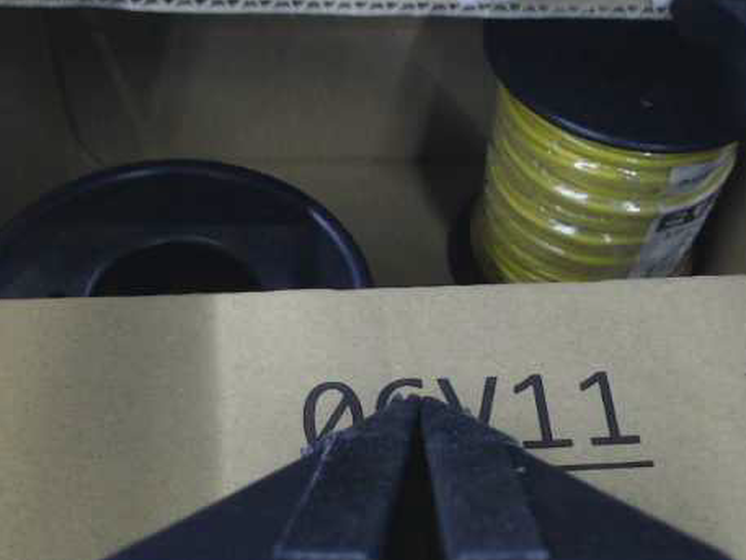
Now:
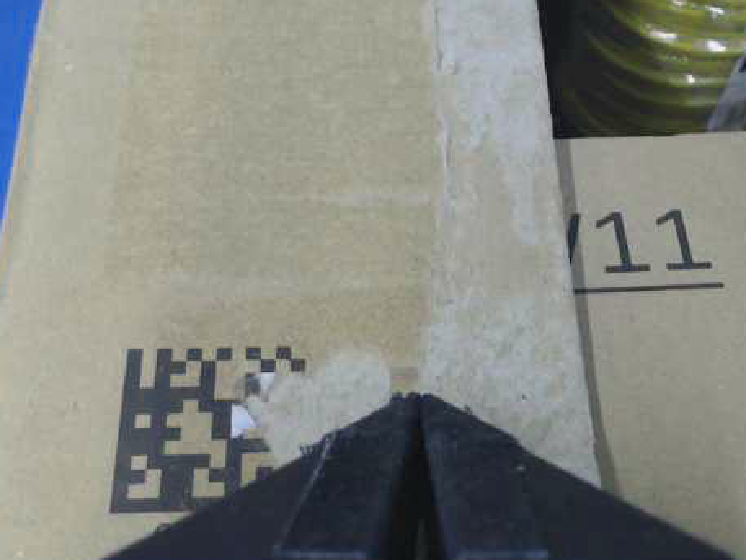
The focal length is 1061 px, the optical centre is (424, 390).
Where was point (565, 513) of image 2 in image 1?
on the gripper
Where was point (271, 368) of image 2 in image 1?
out of view
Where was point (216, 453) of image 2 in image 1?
out of view
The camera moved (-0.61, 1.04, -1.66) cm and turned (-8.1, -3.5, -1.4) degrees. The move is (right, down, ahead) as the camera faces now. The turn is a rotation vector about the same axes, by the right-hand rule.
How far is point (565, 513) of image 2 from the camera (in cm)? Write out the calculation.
Match in image 1: it moves with the camera, so can't triangulate
Depth ≈ 10.5 cm
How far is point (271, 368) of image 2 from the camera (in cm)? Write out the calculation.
Match in image 1: out of view, so can't triangulate
Depth ≈ 15.2 cm
